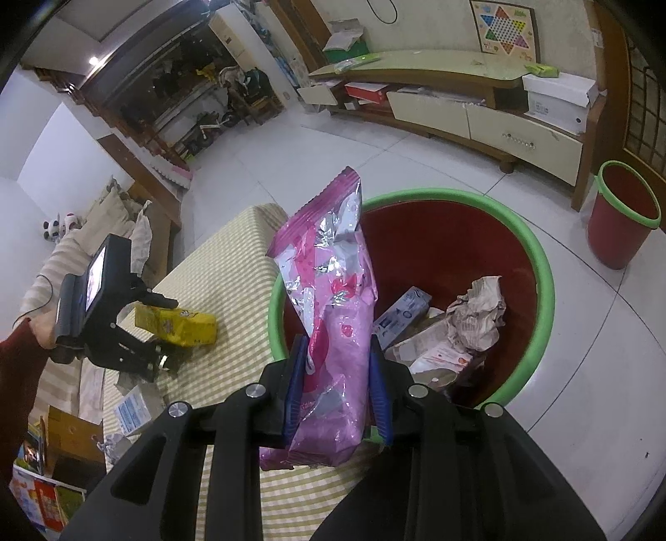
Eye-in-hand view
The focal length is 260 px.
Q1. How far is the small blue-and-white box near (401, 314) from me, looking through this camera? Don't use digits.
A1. Thirty-five centimetres.

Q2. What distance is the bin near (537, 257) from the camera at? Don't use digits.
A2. Fifteen centimetres.

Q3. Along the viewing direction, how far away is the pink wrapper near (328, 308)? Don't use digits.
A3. Twelve centimetres.

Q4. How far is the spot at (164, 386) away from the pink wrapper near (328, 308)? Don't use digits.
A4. Thirty-five centimetres.

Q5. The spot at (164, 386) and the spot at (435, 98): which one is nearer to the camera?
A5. The spot at (164, 386).

